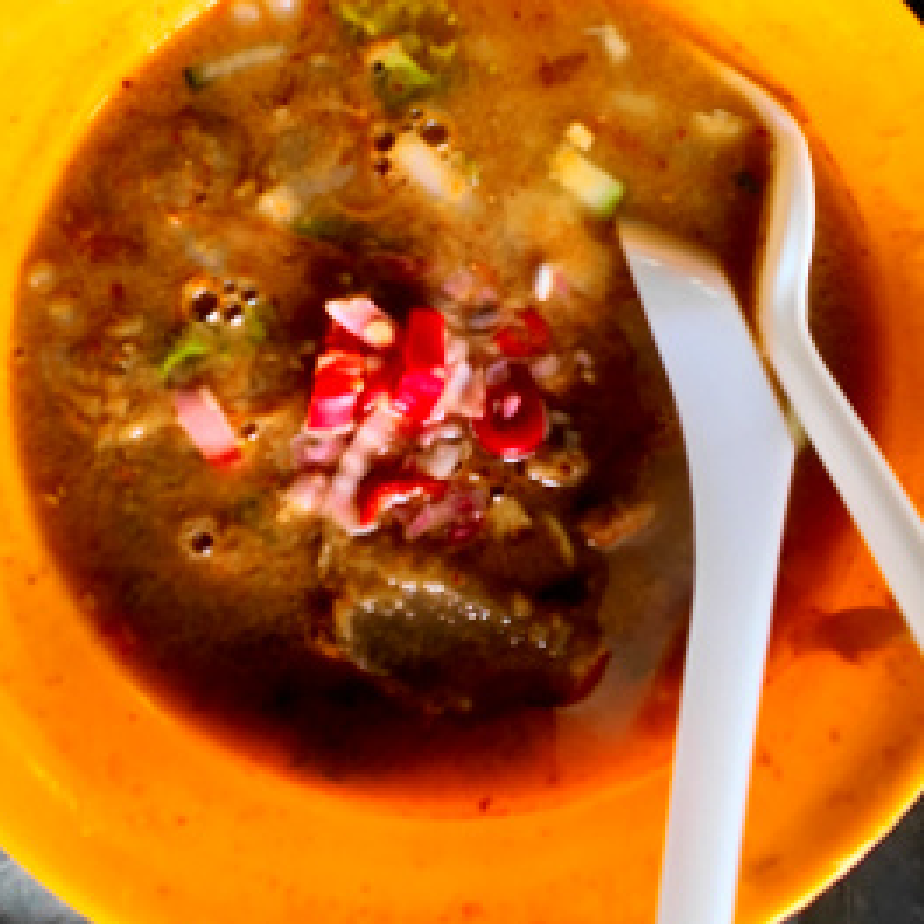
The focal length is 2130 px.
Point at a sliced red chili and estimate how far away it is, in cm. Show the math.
Pixel: (421, 365)
Edges: (414, 421), (428, 309)
Apparent span = √((428 − 414)² + (421 − 309)²) = 113 px
Real span ≈ 1.9 cm
Depth = focal length × real span ÷ apparent span = 2130 × 1.9 ÷ 113 = 35.8 cm
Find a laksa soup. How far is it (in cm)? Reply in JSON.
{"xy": [400, 365], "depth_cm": 36.2}
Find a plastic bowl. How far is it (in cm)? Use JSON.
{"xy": [180, 778], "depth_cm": 34.8}
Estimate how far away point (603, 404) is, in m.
0.373
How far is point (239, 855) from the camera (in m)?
0.343
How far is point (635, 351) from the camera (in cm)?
37.2
